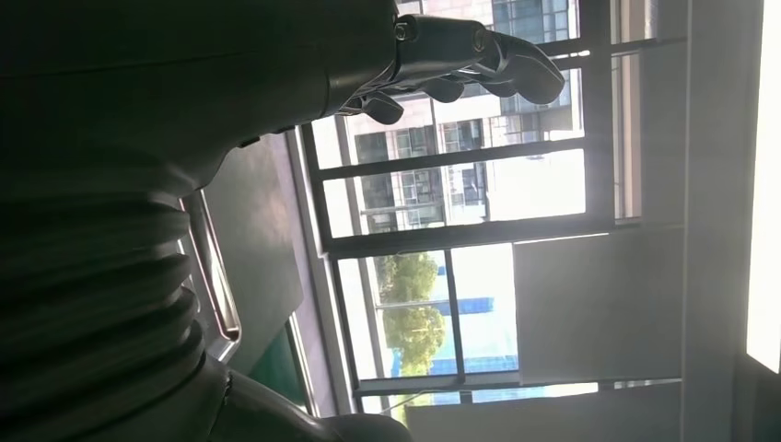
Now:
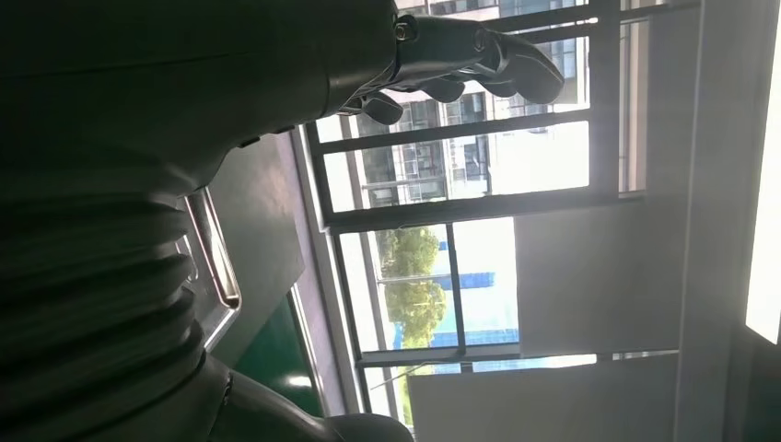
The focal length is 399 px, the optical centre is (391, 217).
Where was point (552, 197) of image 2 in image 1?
[549, 223]
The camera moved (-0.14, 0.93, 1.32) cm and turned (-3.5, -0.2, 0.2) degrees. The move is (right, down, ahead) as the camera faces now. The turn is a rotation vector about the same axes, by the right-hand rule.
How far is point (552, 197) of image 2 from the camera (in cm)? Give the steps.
Match in image 1: (549, 223)
Lens distortion: small
With the camera's turn undone = (549, 223) rotated by (3.5, 0.2, -0.2) degrees = (551, 198)
Disparity in x = 551 − 552 = -1 px, too small to triangulate
Depth ≈ 255.7 cm
